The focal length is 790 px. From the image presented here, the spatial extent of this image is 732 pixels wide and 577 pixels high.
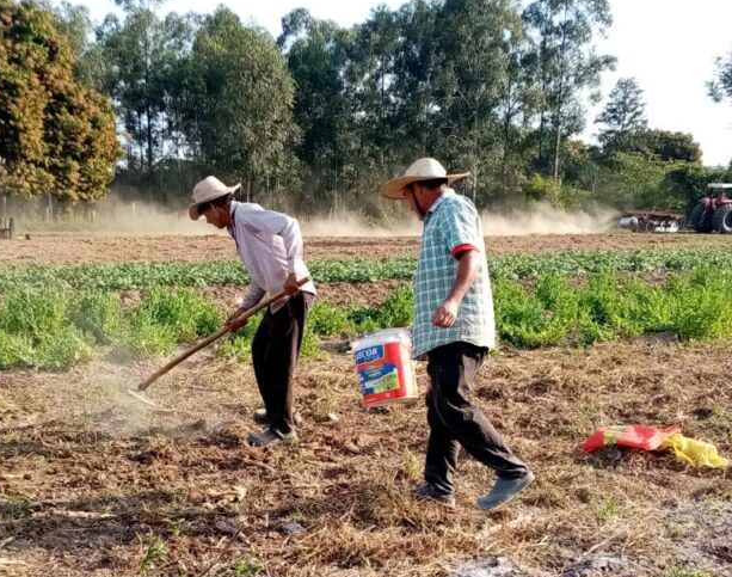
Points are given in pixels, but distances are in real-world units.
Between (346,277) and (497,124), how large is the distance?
29.5 meters

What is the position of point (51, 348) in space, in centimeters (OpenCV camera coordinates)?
(-292, 56, 732)

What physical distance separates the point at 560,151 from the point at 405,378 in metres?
39.9

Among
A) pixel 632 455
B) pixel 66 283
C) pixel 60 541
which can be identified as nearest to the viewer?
pixel 60 541

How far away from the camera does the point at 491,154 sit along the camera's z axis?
127ft

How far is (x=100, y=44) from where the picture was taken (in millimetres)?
38449

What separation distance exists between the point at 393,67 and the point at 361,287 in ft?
101

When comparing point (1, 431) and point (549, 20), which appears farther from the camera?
point (549, 20)

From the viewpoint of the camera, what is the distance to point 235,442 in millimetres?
5301

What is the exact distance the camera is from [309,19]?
43764 millimetres

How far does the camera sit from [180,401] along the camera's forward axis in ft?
20.8

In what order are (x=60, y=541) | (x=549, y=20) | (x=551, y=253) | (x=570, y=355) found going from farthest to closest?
(x=549, y=20) → (x=551, y=253) → (x=570, y=355) → (x=60, y=541)

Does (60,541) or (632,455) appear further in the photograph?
(632,455)

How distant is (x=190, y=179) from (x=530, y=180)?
16.6 m

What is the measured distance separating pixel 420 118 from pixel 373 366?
35805 mm

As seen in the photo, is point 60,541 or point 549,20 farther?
point 549,20

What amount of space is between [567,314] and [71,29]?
1303 inches

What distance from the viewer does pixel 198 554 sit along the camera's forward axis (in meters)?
3.57

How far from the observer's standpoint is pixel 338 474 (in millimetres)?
4742

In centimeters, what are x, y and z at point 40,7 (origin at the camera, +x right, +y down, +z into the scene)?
(-1007, -860, 2520)

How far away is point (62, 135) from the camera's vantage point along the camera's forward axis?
79.8 ft

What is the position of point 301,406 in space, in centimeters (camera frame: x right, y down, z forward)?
(-51, 94, 624)

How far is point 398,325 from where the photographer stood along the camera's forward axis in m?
9.59
